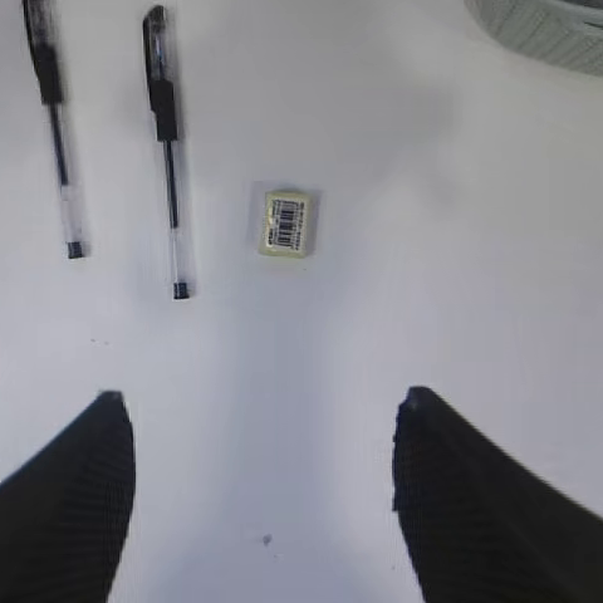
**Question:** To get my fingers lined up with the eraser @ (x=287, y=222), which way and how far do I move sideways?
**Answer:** 1.7 cm to the right

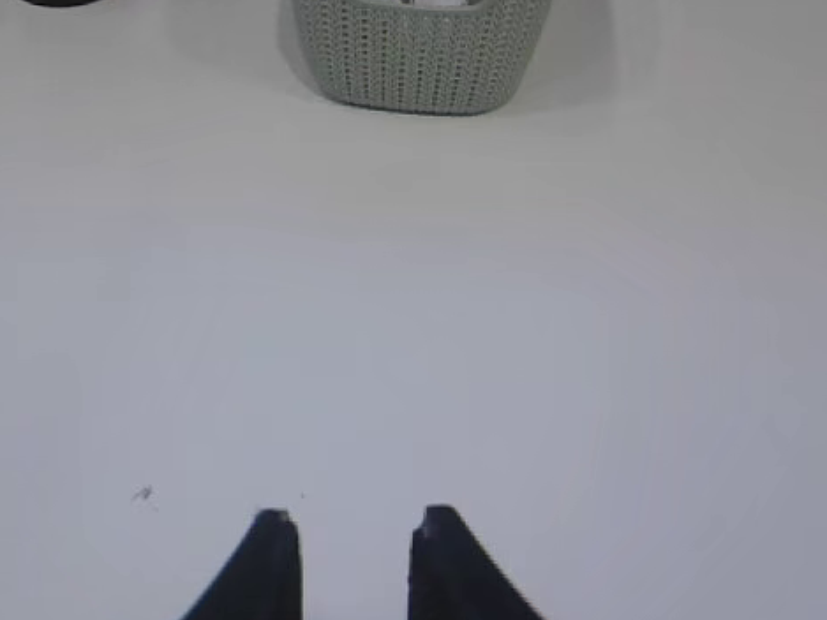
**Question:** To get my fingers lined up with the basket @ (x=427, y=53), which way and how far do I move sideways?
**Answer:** 4.9 cm to the right

